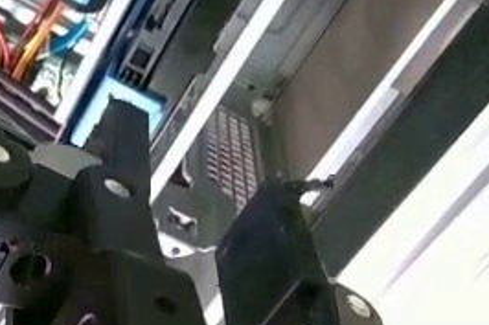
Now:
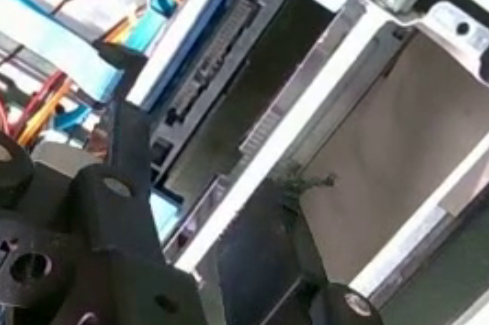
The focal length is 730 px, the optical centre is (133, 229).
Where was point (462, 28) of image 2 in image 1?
out of view
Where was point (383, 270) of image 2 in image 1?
[346, 149]
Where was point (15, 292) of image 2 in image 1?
on the gripper
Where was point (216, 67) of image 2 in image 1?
out of view
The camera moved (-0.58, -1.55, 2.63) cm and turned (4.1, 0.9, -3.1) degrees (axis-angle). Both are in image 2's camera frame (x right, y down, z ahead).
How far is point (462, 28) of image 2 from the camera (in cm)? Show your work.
Same point in image 1: out of view, so can't triangulate
Depth by eye ≈ 17.3 cm
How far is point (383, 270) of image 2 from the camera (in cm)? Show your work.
Same point in image 1: (346, 149)
Lens distortion: small
With the camera's turn undone = (346, 149) rotated by (-4.1, -0.9, 3.1) degrees = (335, 213)
Disparity in y = 213 - 270 = -57 px
Pixels from centre = 213 - 229 = -16 px
Depth = (focal length × move down - pixels from centre × move ahead) / disparity = (730 × (-1.55) - (-16) × 2.63) / (-57) = (-1131.5 - (-42.08)) / (-57) = -1089.42 / (-57) = 19.1 cm
